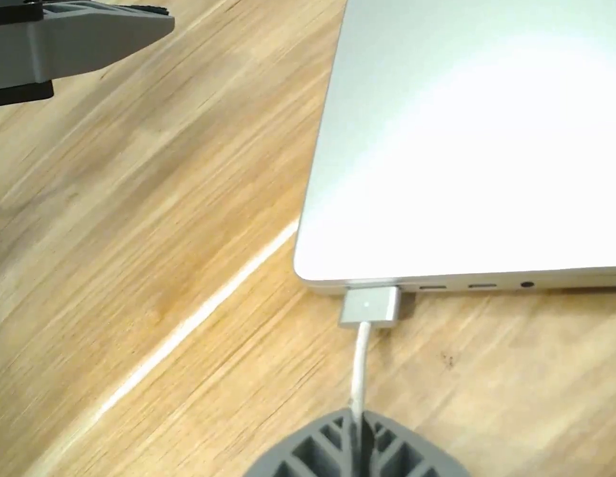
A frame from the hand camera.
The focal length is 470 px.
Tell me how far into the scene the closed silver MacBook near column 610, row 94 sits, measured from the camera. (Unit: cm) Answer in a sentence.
Measured from the camera, the closed silver MacBook near column 610, row 94 is 14.1 centimeters away.
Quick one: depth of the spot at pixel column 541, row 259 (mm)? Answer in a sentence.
The spot at pixel column 541, row 259 has a depth from the camera of 122 millimeters.
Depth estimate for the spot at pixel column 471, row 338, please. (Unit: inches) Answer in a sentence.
From where the picture was taken, the spot at pixel column 471, row 338 is about 5.3 inches away.
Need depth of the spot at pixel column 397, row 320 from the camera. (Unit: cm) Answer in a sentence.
From the lens, the spot at pixel column 397, row 320 is about 13.6 centimeters away.
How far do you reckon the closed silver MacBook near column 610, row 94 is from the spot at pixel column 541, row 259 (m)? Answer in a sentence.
Measured in 3D, the distance from the closed silver MacBook near column 610, row 94 to the spot at pixel column 541, row 259 is 0.067 meters.
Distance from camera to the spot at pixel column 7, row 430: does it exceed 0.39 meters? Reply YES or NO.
NO
